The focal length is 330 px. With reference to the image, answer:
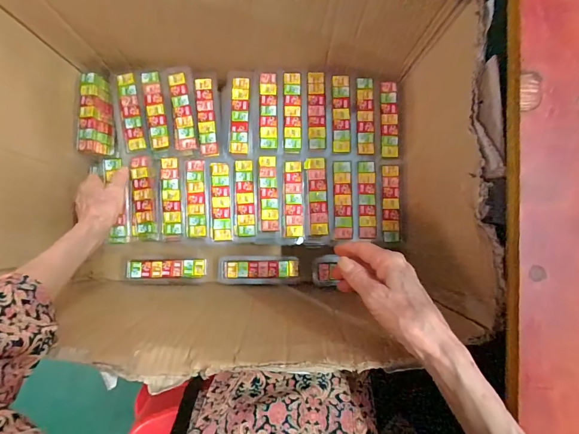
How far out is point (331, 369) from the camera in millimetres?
306

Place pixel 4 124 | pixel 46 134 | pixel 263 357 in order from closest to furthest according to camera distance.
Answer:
1. pixel 263 357
2. pixel 4 124
3. pixel 46 134

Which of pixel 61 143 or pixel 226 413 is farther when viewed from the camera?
pixel 61 143

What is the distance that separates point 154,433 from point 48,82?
1.699 feet

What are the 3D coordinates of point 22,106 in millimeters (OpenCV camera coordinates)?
(-347, -144, 435)

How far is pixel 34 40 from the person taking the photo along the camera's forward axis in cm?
43.6

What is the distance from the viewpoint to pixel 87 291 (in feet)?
1.583

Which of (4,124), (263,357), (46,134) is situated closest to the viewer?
(263,357)

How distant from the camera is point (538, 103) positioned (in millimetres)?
254

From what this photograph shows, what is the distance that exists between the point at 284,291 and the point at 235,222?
0.141m

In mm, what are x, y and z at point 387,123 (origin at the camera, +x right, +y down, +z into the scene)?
(155, -149, 532)

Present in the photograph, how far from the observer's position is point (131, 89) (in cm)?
52.8

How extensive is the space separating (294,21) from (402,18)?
0.457 ft

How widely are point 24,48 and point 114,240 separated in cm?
27.5

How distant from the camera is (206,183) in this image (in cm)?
52.3

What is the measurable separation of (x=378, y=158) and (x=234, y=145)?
230 millimetres

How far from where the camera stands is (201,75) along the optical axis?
53.3cm

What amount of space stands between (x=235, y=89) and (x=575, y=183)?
17.66 inches

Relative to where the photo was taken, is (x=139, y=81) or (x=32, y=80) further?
(x=139, y=81)

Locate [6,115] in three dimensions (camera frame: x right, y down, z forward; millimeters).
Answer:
(-349, -126, 413)

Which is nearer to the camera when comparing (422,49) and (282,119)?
(422,49)

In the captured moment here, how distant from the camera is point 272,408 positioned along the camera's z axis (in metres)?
0.335

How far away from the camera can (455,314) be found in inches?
14.62
